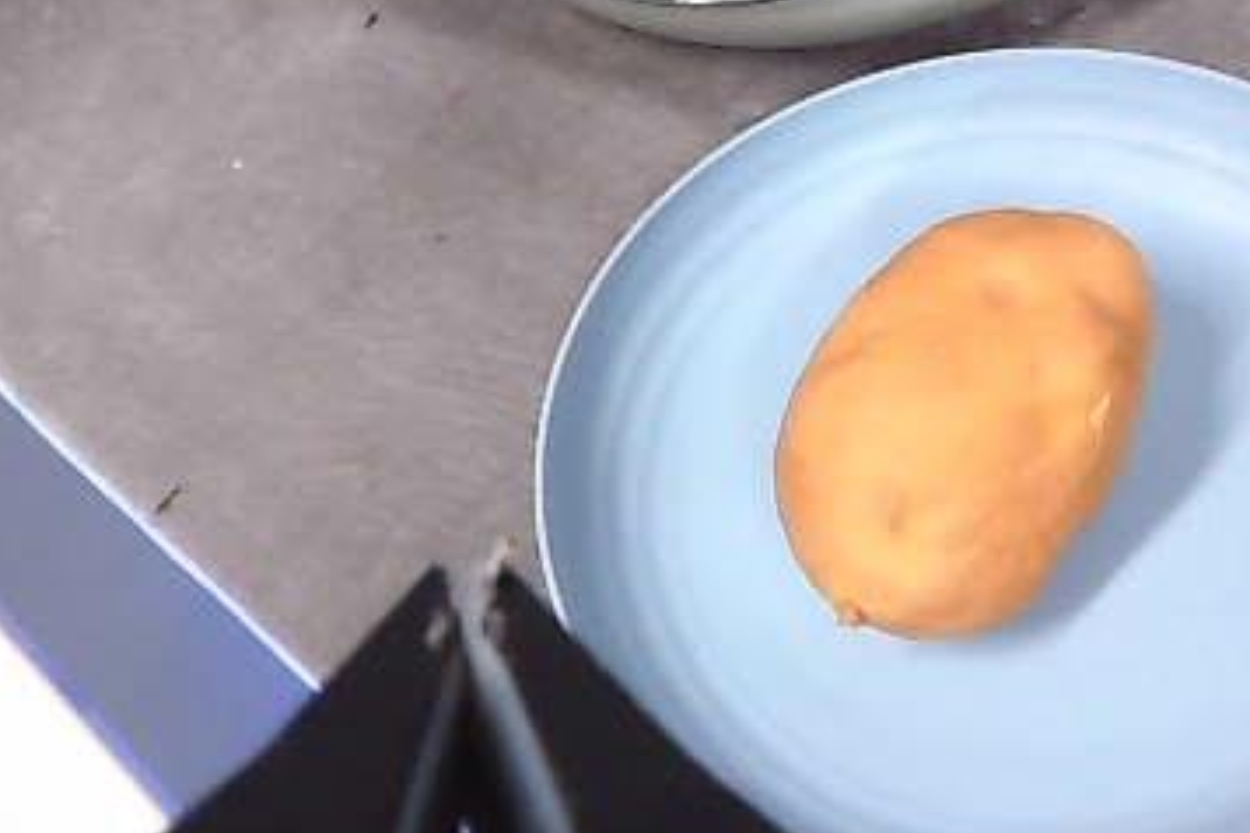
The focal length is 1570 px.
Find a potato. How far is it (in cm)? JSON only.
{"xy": [957, 421], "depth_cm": 29.5}
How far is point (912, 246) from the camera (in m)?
0.325
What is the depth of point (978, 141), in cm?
37.7
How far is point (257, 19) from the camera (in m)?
0.493
